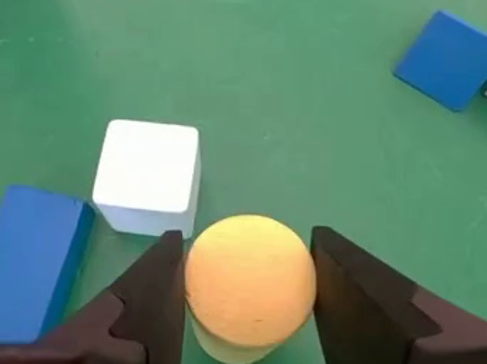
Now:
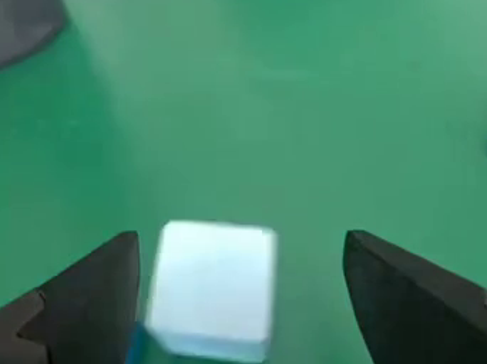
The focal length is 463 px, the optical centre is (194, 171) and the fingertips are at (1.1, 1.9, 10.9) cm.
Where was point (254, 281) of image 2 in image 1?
[181, 167]
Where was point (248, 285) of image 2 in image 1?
[176, 169]
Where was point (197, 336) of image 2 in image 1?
[133, 209]
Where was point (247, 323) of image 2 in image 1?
[175, 198]
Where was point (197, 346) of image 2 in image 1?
[133, 219]
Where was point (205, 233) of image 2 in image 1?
[142, 130]
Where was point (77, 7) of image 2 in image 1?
out of view
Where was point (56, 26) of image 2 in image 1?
out of view
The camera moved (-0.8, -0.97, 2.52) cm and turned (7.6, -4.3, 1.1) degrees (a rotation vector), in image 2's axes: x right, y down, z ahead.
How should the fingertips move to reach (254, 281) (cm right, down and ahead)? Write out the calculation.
Match in image 1: (181, 167)
Lens distortion: small
Without the rotation = (181, 167) rotated by (-7.6, 4.3, -1.1) degrees = (216, 229)
Shift in y = 229 - 281 = -52 px
Pixels from centre = 229 - 171 = 58 px
Depth = (focal length · move down - pixels from centre · move ahead) / shift = (463 · (-0.97) - 58 · 2.52) / (-52) = (-449.11 - 146.16) / (-52) = -595.27 / (-52) = 11.4 cm
Right of the camera = (x - centre x) · depth / focal length = (254 - 194) · 11.4 / 463 = 1.5 cm
Down from the camera = (y - centre y) · depth / focal length = (281 - 171) · 11.4 / 463 = 2.7 cm
Offset = (right, down, depth) - fingertips = (1.5, 2.7, 11.4) - (1.1, 1.9, 10.9) = (0.4, 0.8, 0.5) cm
Between the fingers? yes
